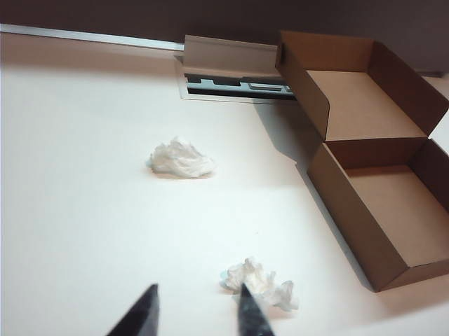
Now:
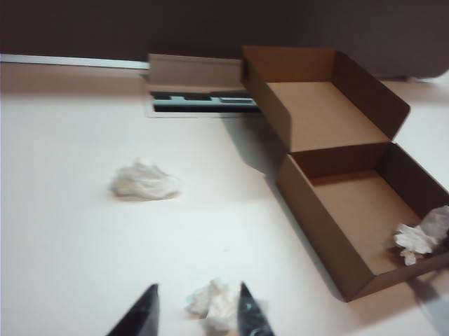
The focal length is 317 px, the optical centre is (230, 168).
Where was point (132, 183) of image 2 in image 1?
[169, 160]
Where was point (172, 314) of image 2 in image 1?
[206, 289]
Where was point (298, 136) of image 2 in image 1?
[334, 125]
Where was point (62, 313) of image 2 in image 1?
[102, 279]
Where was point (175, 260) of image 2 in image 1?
[208, 238]
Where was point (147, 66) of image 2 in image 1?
[182, 47]
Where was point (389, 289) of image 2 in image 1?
[418, 283]
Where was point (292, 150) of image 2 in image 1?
[327, 139]
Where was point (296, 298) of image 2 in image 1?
[326, 284]
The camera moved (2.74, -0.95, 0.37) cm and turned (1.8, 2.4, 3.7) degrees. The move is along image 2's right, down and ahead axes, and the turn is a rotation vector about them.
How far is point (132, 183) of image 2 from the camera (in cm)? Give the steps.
Match in image 1: (169, 160)
Lens distortion: small
Without the rotation = (169, 160) rotated by (-1.8, -2.4, -3.7) degrees = (155, 174)
Disparity in x = 155 - 132 = 23 px
Pixels from centre = 155 - 230 = -75 px
Depth = (focal length * move right - pixels from centre * move ahead) / disparity = (317 * 2.74 - (-75) * 0.37) / 23 = (868.58 - (-27.75)) / 23 = 896.33 / 23 = 39.0 cm
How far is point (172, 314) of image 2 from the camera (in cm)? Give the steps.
Match in image 1: (206, 289)
Lens distortion: small
Without the rotation = (206, 289) rotated by (-1.8, -2.4, -3.7) degrees = (201, 303)
Disparity in x = 201 - 172 = 29 px
Pixels from centre = 201 - 230 = -29 px
Depth = (focal length * move right - pixels from centre * move ahead) / disparity = (317 * 2.74 - (-29) * 0.37) / 29 = (868.58 - (-10.73)) / 29 = 879.31 / 29 = 30.3 cm
